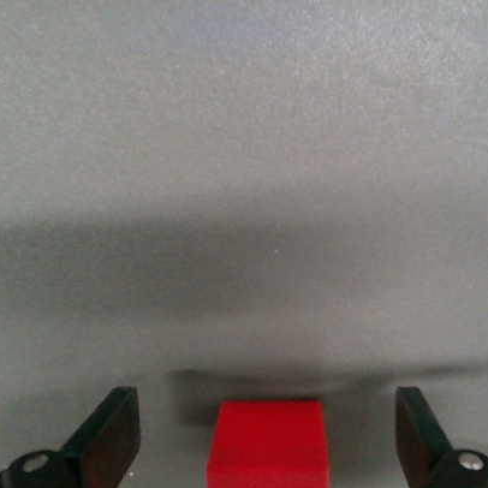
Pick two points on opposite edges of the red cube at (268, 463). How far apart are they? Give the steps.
True span ≈ 3.4 cm
Opposite edges: (207, 463), (328, 463)
Apparent span = 328 − 207 = 121 px
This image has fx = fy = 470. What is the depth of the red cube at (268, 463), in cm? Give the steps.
Depth = focal length × true span / apparent span = 470 × 3.4 / 121 = 13.2 cm
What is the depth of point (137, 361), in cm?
16.0
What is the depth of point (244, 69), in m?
0.14
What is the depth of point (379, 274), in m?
0.16
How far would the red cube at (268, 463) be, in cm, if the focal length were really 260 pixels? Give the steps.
Depth = focal length × true span / apparent span = 260 × 3.4 / 121 = 7.3 cm
